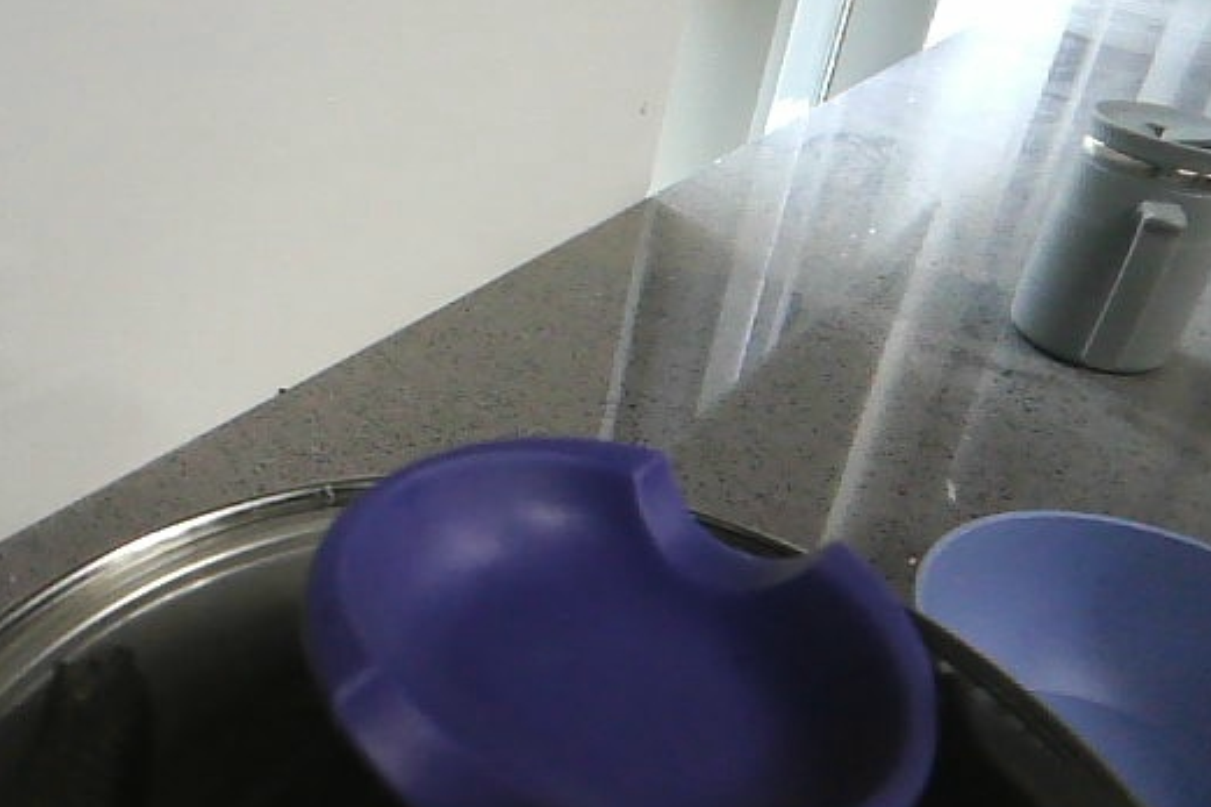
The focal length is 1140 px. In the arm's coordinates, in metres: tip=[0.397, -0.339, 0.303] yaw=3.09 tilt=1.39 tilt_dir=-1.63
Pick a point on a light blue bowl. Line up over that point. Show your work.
Light blue bowl: at (1126, 622)
Spot straight below the gripper: (510, 740)
Error right in the image ≈ 0.212 m
Error up in the image ≈ 0.200 m
Image right, in the arm's axes = (cos(yaw), sin(yaw)) = (cos(3.09), sin(3.09)) = (-0.999, 0.052)
Image up, in the arm's axes = (-sin(yaw), cos(yaw)) = (-0.052, -0.999)
Move = error right · image right + error up · image up = 0.212 · (-0.999, 0.052) + 0.200 · (-0.052, -0.999) = (-0.222, -0.189) m
Target = tip + move = (0.397, -0.339) + (-0.222, -0.189) = (0.175, -0.528) m
Length of the move = √((-0.222)² + (-0.189)²) = 0.292 m
Lined up to begin with (within 0.02 m)? 0.292 ≥ 0.02, so no
